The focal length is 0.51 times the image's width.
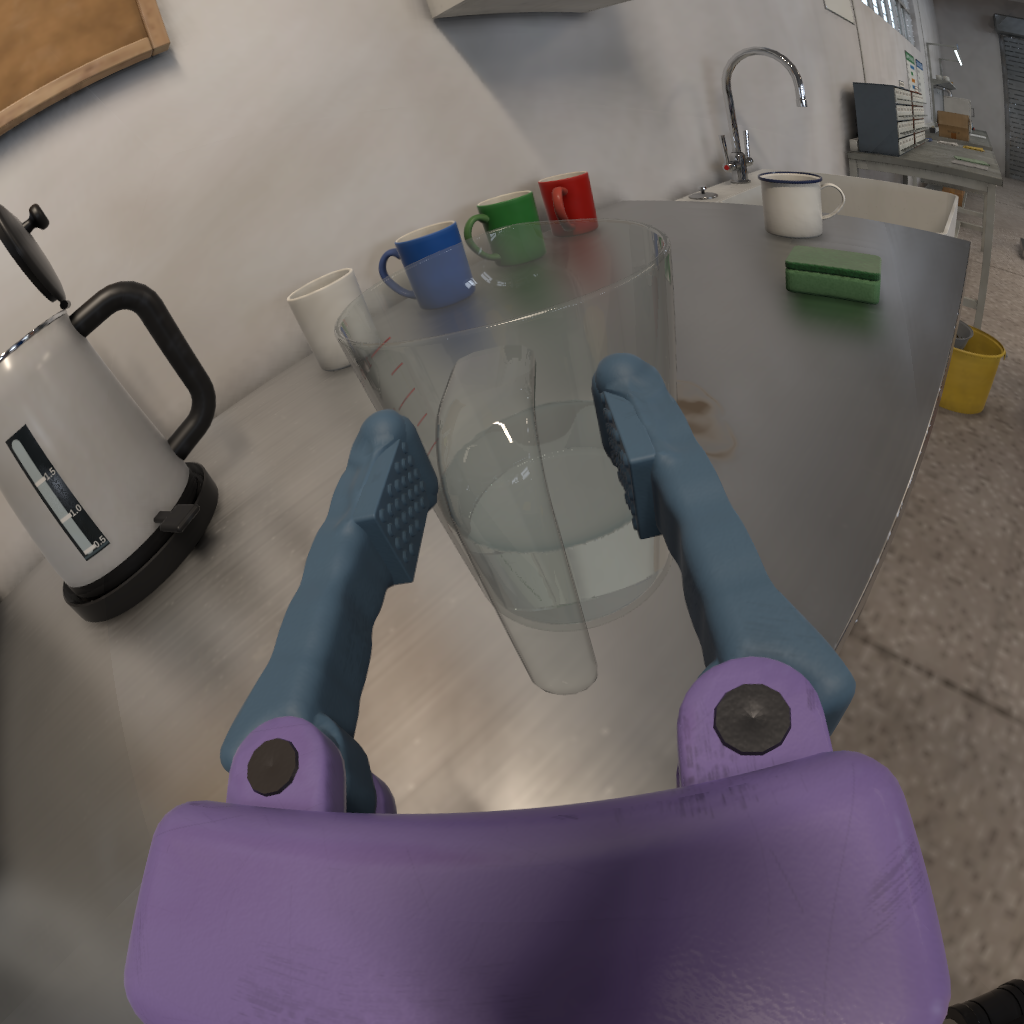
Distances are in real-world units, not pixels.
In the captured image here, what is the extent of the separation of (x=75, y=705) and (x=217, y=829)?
1.213 ft

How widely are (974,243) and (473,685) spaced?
495.7cm

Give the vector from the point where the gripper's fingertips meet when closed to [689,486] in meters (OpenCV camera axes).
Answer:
(0.032, 0.016, -0.046)

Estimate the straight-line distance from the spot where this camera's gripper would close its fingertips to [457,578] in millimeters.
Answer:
147

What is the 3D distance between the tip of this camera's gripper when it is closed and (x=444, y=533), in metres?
0.17

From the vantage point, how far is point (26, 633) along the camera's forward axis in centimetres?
35.1

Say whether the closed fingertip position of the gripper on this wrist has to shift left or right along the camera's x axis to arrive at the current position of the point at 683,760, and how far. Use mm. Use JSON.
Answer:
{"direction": "right", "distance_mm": 20}

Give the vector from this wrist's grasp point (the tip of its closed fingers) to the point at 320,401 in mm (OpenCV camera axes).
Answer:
(-192, -90, 359)

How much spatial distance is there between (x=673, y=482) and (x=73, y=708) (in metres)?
0.41

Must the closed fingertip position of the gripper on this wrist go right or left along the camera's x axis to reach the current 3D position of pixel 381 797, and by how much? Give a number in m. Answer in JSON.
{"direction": "left", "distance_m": 0.021}

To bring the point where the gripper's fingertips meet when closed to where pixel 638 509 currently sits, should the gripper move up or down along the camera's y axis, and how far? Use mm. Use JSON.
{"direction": "down", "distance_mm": 20}

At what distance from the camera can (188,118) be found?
394 millimetres

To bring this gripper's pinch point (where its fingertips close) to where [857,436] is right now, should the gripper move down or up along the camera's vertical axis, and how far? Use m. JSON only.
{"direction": "up", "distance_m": 0.024}

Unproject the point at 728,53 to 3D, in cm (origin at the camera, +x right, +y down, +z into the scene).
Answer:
(58.0, -122.8, 93.0)

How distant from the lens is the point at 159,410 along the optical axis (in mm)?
520

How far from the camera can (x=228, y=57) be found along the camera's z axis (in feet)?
1.26

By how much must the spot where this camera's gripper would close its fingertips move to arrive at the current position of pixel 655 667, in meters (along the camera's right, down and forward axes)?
(0.059, 0.084, 0.067)

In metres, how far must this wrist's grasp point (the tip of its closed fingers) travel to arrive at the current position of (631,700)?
0.12

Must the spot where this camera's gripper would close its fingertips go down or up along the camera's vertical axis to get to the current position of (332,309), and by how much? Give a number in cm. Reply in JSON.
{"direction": "up", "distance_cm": 19.0}

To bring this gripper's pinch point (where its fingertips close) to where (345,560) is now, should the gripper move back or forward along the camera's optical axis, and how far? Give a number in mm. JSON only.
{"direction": "back", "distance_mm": 35}
